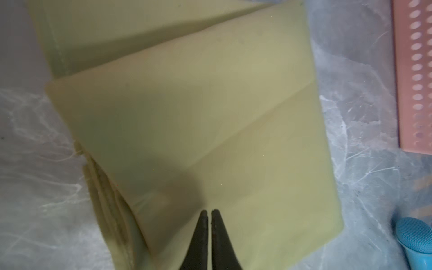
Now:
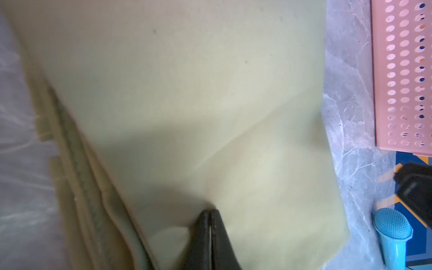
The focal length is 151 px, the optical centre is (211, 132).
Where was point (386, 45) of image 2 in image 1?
[411, 33]
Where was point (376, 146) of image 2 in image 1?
[399, 147]
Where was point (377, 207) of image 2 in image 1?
[401, 216]
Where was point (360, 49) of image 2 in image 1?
[374, 42]
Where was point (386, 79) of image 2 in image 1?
[411, 72]
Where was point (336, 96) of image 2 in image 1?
[335, 97]
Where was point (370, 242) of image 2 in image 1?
[390, 253]
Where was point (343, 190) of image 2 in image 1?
[347, 195]
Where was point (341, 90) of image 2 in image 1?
[343, 90]
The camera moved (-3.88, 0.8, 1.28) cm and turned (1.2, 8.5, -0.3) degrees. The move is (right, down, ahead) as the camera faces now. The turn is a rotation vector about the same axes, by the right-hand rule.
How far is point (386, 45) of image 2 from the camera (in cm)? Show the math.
Same point in image 1: (411, 33)
Lens distortion: small, but non-square pixels can throw off triangulation
Depth ≈ 27.2 cm
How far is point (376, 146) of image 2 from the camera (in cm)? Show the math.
Same point in image 1: (399, 147)
Lens distortion: small
With the camera's turn undone = (399, 147) rotated by (-1.2, -8.5, 0.3) degrees = (351, 149)
Shift in x = 351 − 376 = -25 px
Pixels from centre = 351 − 211 = 140 px
Depth = (focal length × move right − pixels from centre × move ahead) ÷ shift = (151 × (-3.88) − 140 × 1.28) ÷ (-25) = (-585.88 − 179.2) ÷ (-25) = -765.08 ÷ (-25) = 30.6 cm
